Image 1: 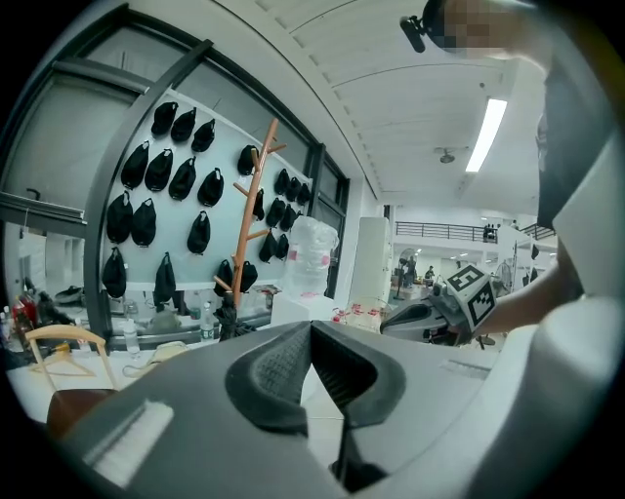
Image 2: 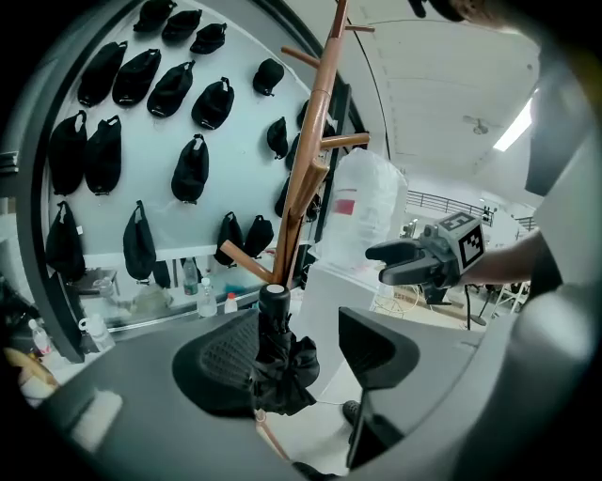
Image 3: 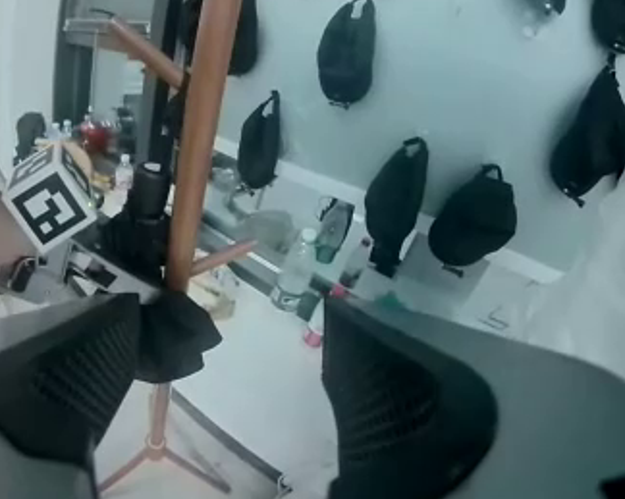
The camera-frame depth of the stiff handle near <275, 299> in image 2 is 162 mm.
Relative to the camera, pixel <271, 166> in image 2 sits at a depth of 782 mm.
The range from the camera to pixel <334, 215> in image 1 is 2232 mm.
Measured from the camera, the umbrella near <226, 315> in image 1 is 449 mm away.
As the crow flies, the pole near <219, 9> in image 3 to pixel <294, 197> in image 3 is 874 mm.
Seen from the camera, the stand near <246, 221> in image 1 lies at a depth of 537 mm.
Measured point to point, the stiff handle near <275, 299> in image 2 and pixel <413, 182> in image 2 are 7042 mm apart.
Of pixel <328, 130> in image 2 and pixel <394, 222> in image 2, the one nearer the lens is pixel <328, 130> in image 2.
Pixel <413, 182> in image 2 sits 4799 mm from the camera.
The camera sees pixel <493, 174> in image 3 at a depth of 629 mm.
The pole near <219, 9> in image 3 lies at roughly 166 mm from the camera.
